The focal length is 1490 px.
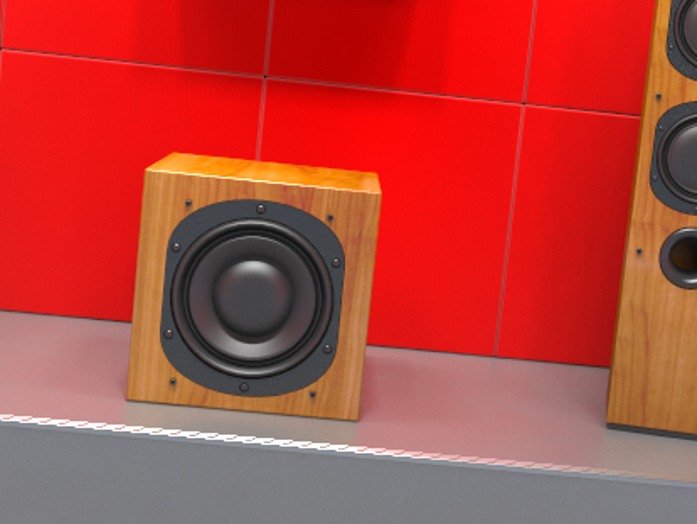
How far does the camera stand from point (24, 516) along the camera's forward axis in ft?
7.09

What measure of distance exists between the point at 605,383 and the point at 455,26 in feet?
2.41

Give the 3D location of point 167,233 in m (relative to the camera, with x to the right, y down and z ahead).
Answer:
(-0.27, -0.04, 2.28)

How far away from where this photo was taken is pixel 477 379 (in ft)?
8.91

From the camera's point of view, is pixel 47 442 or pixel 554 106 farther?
pixel 554 106

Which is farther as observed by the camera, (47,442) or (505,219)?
(505,219)

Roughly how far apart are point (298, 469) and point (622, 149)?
1.07m

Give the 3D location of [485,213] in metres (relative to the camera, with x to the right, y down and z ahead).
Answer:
(0.27, -0.10, 2.89)

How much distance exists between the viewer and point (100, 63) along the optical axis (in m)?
2.85

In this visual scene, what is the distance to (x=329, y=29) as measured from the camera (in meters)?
2.84

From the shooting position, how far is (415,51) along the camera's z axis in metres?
2.85

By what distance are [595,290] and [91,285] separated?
38.6 inches

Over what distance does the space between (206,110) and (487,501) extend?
106 cm

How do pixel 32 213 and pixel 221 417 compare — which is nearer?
pixel 221 417

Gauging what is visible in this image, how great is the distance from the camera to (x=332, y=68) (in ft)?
9.36

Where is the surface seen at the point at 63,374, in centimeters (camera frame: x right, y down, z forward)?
(-46, 18, 245)

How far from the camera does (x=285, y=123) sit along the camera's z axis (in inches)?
113

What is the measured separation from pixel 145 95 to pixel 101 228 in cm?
27

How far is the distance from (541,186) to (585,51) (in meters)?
0.27

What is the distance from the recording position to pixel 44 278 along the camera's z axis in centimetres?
291

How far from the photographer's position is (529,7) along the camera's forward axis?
9.30 ft
